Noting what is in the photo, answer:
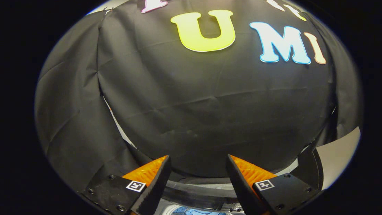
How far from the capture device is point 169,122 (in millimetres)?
635

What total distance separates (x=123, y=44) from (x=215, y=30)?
482 millimetres

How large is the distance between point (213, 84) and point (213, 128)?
0.290 m

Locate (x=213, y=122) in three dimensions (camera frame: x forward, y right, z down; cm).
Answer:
(62.9, 12.7, 10.1)

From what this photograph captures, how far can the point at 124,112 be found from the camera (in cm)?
56.0

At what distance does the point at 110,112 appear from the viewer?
524 millimetres

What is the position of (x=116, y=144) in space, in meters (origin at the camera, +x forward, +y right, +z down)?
(0.531, -0.450, 0.238)

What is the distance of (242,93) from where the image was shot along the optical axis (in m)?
0.549

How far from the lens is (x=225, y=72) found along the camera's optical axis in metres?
0.527

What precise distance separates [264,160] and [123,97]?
3.741 feet

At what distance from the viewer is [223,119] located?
61.4 cm

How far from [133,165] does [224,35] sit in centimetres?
102.9

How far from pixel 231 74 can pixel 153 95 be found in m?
0.421

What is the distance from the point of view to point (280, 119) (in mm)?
541

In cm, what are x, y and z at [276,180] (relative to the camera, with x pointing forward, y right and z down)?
(5.2, 6.8, 6.7)

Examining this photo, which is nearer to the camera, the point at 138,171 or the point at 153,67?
the point at 138,171

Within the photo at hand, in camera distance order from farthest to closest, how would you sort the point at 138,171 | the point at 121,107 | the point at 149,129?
1. the point at 149,129
2. the point at 121,107
3. the point at 138,171

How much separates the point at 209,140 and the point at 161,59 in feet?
1.962

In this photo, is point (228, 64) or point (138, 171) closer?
point (138, 171)

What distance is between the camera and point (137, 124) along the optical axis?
1.988ft

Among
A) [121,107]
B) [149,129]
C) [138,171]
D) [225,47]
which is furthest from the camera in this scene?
[149,129]

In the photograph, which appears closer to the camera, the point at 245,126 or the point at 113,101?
the point at 113,101

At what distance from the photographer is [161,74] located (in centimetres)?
53.9
